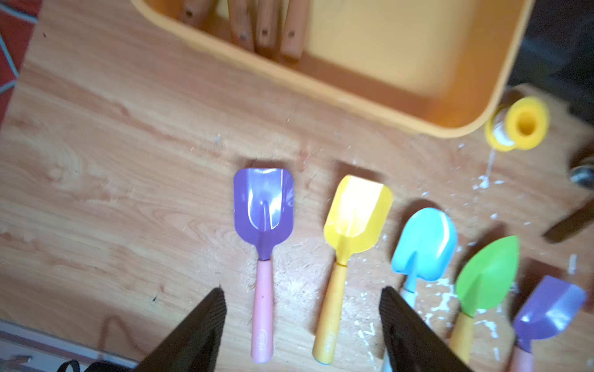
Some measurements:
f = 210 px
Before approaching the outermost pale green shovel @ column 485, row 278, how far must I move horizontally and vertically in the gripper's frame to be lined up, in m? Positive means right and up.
+0.244, -0.144
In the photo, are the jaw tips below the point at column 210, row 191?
Yes
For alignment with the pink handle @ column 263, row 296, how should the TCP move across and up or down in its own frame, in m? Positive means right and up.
-0.043, -0.134
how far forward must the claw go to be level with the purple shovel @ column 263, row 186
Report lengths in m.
0.147
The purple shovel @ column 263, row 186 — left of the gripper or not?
Yes
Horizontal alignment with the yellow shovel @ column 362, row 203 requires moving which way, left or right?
right
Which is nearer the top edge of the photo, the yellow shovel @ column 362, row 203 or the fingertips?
The yellow shovel @ column 362, row 203
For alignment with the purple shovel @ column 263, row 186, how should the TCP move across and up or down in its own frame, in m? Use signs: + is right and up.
-0.042, -0.025
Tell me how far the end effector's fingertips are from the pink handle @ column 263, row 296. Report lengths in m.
0.170
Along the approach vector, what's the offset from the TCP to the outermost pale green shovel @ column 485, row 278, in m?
0.127
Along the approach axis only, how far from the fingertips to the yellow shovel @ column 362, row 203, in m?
0.144
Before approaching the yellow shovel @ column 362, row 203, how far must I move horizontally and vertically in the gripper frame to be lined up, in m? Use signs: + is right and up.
+0.072, -0.045
